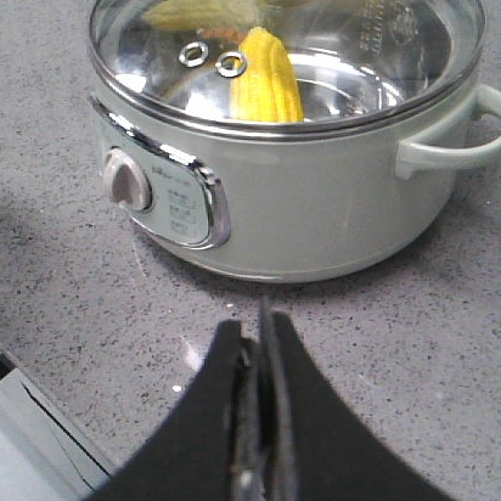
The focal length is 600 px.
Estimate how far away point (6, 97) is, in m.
0.555
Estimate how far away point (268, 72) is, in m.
0.376
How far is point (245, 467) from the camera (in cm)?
7.7
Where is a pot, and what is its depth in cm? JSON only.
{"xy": [311, 198], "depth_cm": 31.5}
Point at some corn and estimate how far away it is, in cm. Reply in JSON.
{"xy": [265, 93], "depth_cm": 36.6}
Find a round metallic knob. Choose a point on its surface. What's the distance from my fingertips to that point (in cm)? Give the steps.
Where the fingertips would meet: pixel (259, 364), depth ≈ 11.7 cm
Round metallic knob: pixel (124, 180), depth ≈ 34.2 cm
Ahead = object depth − fingertip depth = 34.2 − 11.7 = 22.5 cm
Right of the fingertips ≈ -7.1 cm
Down from the fingertips ≈ -4.3 cm
Distance = √(ahead² + right² + down²) = √(22.5² + (-7.1)² + (-4.3)²) = 24.0 cm
